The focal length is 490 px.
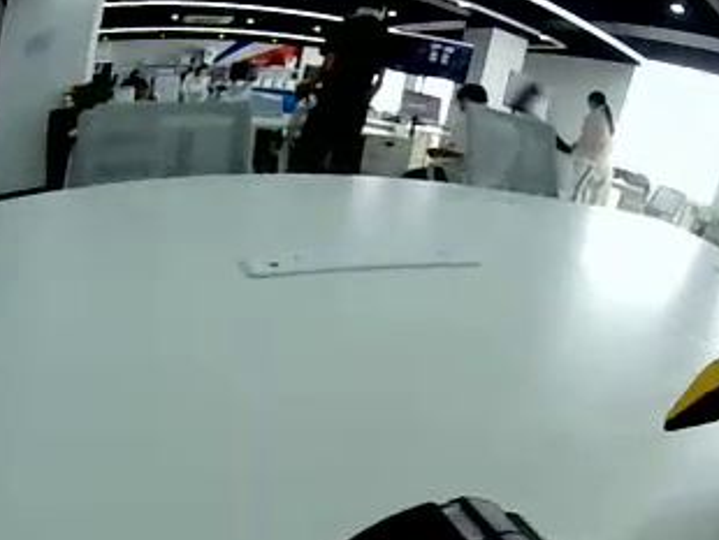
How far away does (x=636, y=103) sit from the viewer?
564.3 cm

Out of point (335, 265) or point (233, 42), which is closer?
point (335, 265)

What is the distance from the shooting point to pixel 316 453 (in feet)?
0.842

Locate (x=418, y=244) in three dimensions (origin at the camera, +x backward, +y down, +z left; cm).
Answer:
(-67.2, -3.5, -7.9)

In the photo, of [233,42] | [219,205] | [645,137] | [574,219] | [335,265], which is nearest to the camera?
[335,265]

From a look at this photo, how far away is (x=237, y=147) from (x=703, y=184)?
564.4 centimetres

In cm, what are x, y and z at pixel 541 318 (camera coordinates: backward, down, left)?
(-47.7, 4.7, -18.5)

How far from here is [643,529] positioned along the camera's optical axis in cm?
20.7

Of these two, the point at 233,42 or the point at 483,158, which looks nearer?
the point at 483,158

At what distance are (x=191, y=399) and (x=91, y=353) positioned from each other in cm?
10.8

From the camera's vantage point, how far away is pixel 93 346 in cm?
34.0

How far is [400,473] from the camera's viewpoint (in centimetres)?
24.6

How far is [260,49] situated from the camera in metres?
6.336

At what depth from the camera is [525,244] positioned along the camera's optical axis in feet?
2.535

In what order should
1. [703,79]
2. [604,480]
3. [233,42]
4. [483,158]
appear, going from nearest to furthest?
[604,480] < [483,158] < [703,79] < [233,42]

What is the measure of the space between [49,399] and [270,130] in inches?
149.28

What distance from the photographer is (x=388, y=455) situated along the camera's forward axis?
26.0 centimetres

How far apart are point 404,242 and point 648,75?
665.8cm

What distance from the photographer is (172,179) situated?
949 mm

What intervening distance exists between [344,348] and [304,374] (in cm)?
4.9

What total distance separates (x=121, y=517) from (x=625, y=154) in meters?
6.845

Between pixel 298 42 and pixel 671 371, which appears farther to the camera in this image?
pixel 298 42

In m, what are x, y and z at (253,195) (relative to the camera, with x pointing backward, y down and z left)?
(-0.841, -0.133, 0.185)
